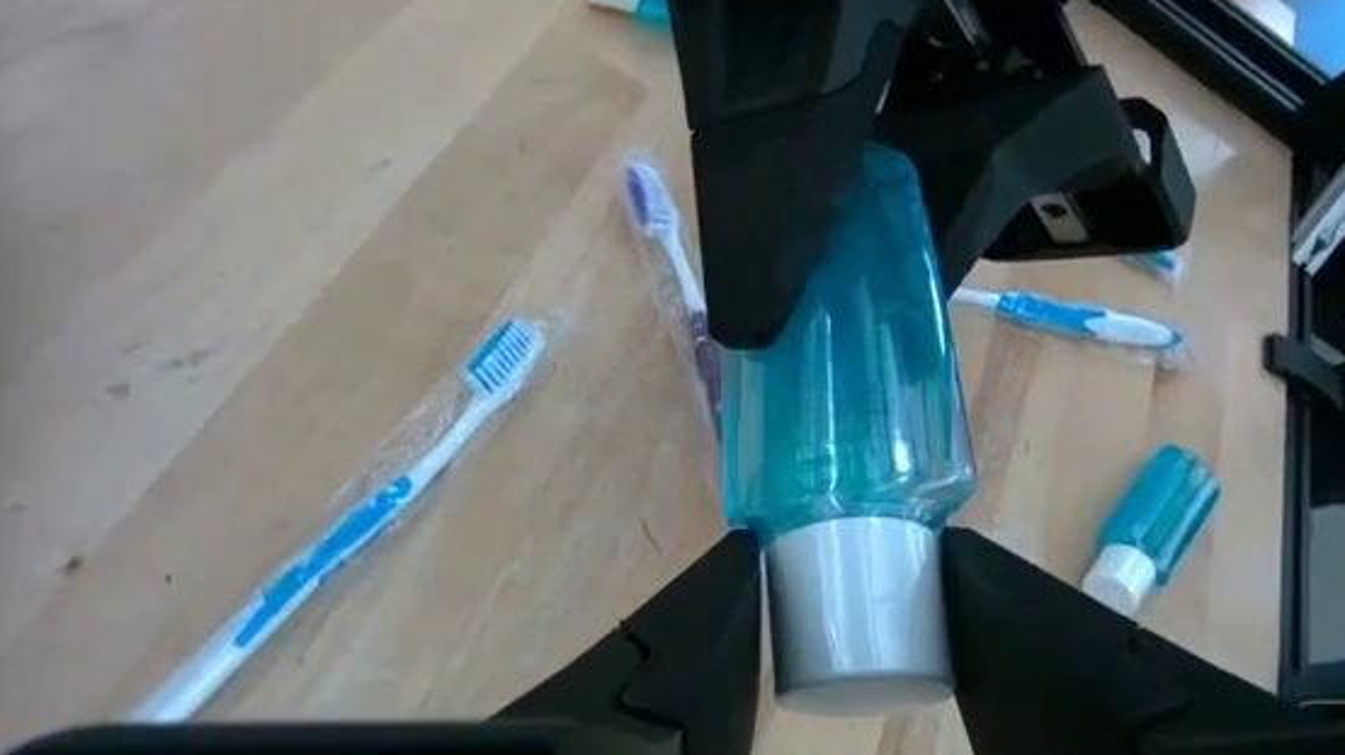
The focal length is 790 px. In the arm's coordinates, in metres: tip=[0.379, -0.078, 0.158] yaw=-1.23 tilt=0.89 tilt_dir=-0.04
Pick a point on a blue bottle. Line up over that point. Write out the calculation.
Blue bottle: pixel (850, 479)
Where the gripper would land: (846, 555)
Offset right in the picture ≈ -0.004 m
Offset up in the picture ≈ 0.007 m
Picture right, in the arm's axes = (cos(yaw), sin(yaw)) = (cos(-1.23), sin(-1.23)) = (0.334, -0.942)
Picture up, in the arm's axes = (-sin(yaw), cos(yaw)) = (0.942, 0.334)
Move = offset right × picture right + offset up × picture up = -0.004 × (0.334, -0.942) + 0.007 × (0.942, 0.334) = (0.005, 0.006) m
New position = tip + move = (0.379, -0.078) + (0.005, 0.006) = (0.384, -0.072) m
Distance to move = √(0.005² + 0.006²) = 0.008 m
Lined up before the move (within 0.02 m)? 0.008 < 0.02, so yes
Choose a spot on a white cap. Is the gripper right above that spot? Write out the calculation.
White cap: pixel (855, 595)
Where the gripper would land: (846, 555)
Offset right in the picture ≈ -0.004 m
Offset up in the picture ≈ -0.009 m
Picture right, in the arm's axes = (cos(yaw), sin(yaw)) = (cos(-1.23), sin(-1.23)) = (0.334, -0.942)
Picture up, in the arm's axes = (-sin(yaw), cos(yaw)) = (0.942, 0.334)
Move = offset right × picture right + offset up × picture up = -0.004 × (0.334, -0.942) + (-0.009) × (0.942, 0.334) = (-0.010, 0.001) m
New position = tip + move = (0.379, -0.078) + (-0.010, 0.001) = (0.369, -0.077) m
Distance to move = √((-0.010)² + 0.001²) = 0.010 m
Lined up (within 0.02 m)? 0.010 < 0.02, so yes
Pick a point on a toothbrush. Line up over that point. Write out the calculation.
Toothbrush: pixel (501, 365)
Where the gripper would land: (846, 555)
Offset right in the picture ≈ -0.041 m
Offset up in the picture ≈ 0.097 m
Picture right, in the arm's axes = (cos(yaw), sin(yaw)) = (cos(-1.23), sin(-1.23)) = (0.334, -0.942)
Picture up, in the arm's axes = (-sin(yaw), cos(yaw)) = (0.942, 0.334)
Move = offset right × picture right + offset up × picture up = -0.041 × (0.334, -0.942) + 0.097 × (0.942, 0.334) = (0.078, 0.071) m
New position = tip + move = (0.379, -0.078) + (0.078, 0.071) = (0.457, -0.007) m
Distance to move = √(0.078² + 0.071²) = 0.105 m
Lined up before the move (within 0.02 m)? 0.105 ≥ 0.02, so no
